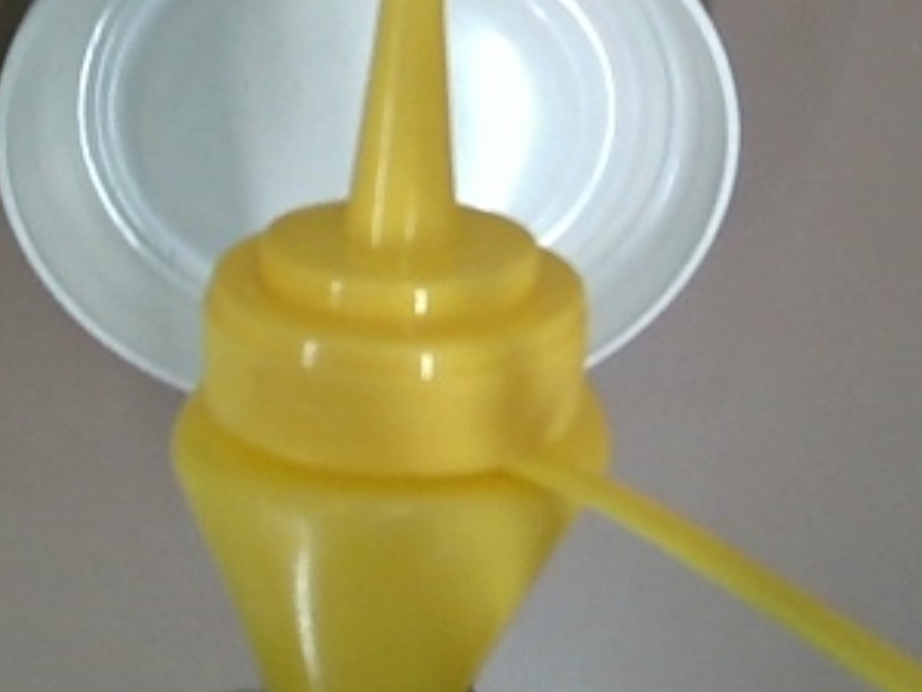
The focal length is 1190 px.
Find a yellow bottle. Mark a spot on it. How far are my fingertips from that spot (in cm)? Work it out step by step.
Where the fingertips would meet: pixel (399, 653), depth ≈ 16.4 cm
Yellow bottle: pixel (391, 330), depth ≈ 10.6 cm
Ahead = object depth - fingertip depth = 10.6 - 16.4 = -5.8 cm
Right of the fingertips ≈ 0.3 cm
Down from the fingertips ≈ -5.0 cm
Straight-line distance = √(ahead² + right² + down²) = √((-5.8)² + 0.3² + (-5.0)²) = 7.7 cm
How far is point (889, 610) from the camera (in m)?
0.56
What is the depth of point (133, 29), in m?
0.30
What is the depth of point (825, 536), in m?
0.51
